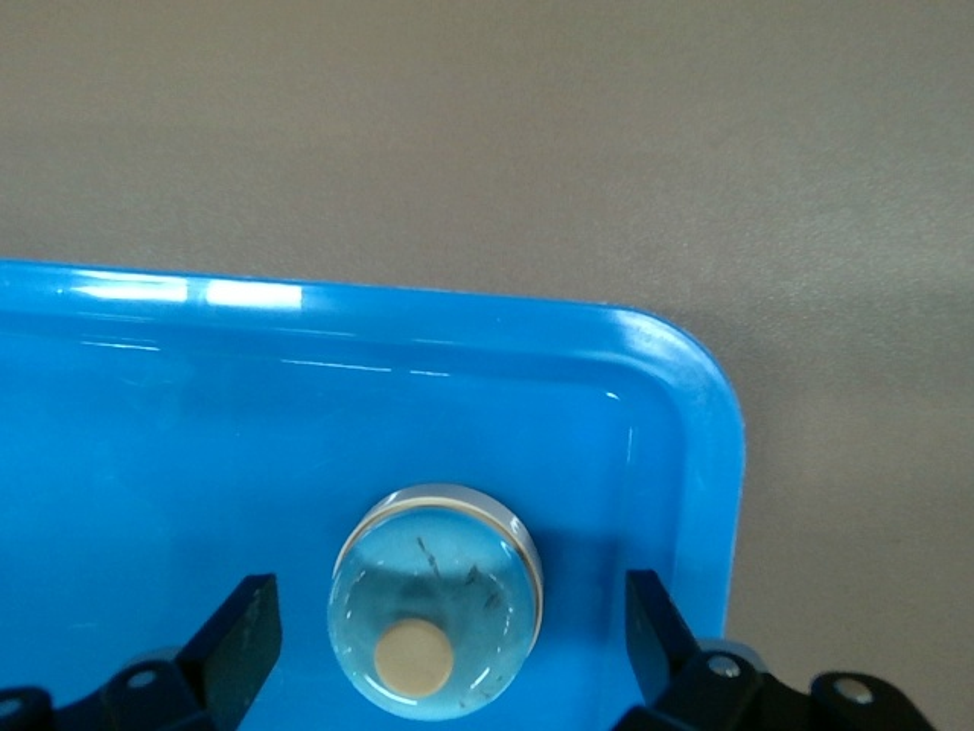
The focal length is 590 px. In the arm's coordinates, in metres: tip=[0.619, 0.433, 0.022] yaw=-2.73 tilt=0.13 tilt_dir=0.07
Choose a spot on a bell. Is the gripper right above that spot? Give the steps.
Bell: at (436, 600)
Where the gripper would land: (451, 582)
Offset right in the picture ≈ -0.001 m
Offset up in the picture ≈ 0.003 m
Picture right, in the arm's axes = (cos(yaw), sin(yaw)) = (cos(-2.73), sin(-2.73)) = (-0.916, -0.400)
Picture up, in the arm's axes = (-sin(yaw), cos(yaw)) = (0.400, -0.916)
Move = offset right × picture right + offset up × picture up = -0.001 × (-0.916, -0.400) + 0.003 × (0.400, -0.916) = (0.002, -0.002) m
New position = tip + move = (0.619, 0.433) + (0.002, -0.002) = (0.621, 0.431) m
Distance to move = √(0.002² + (-0.002)²) = 0.003 m
Lined up (within 0.02 m)? 0.003 < 0.02, so yes
